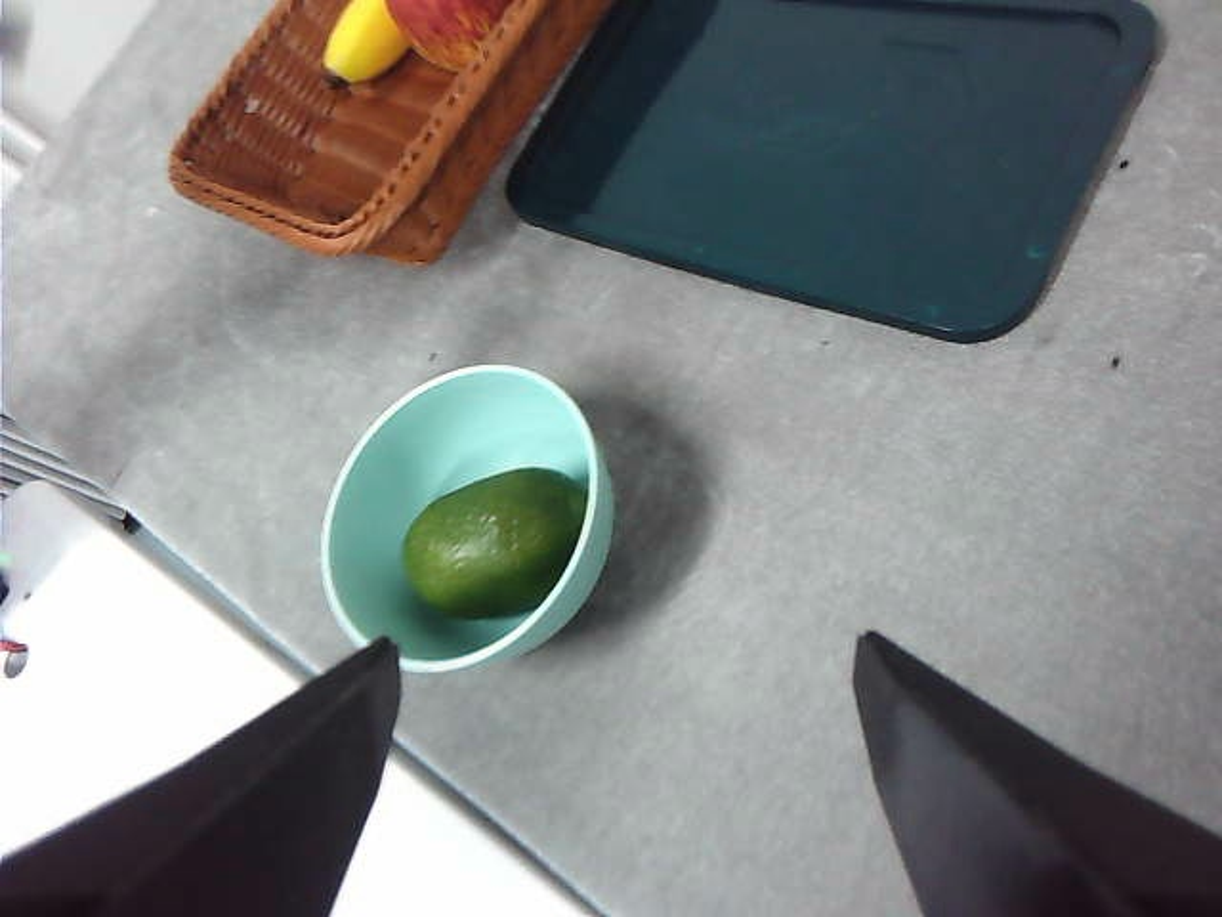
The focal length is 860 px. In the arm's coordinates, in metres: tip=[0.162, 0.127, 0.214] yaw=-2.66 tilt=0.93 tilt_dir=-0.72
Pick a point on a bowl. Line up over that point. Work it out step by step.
Bowl: pixel (411, 459)
Going straight down, the gripper lands at: (883, 800)
Gap right in the picture: about -0.171 m
Gap up in the picture: about 0.135 m
Picture right, in the arm's axes = (cos(yaw), sin(yaw)) = (cos(-2.66), sin(-2.66)) = (-0.886, -0.463)
Picture up, in the arm's axes = (-sin(yaw), cos(yaw)) = (0.463, -0.886)
Move = gap right * picture right + gap up * picture up = -0.171 * (-0.886, -0.463) + 0.135 * (0.463, -0.886) = (0.214, -0.040) m
Target = tip + move = (0.162, 0.127) + (0.214, -0.040) = (0.376, 0.087) m
Length of the move = sqrt(0.214^2 + (-0.040)^2) = 0.218 m
Lined up already (within 0.02 m)? 0.218 >= 0.02, so no
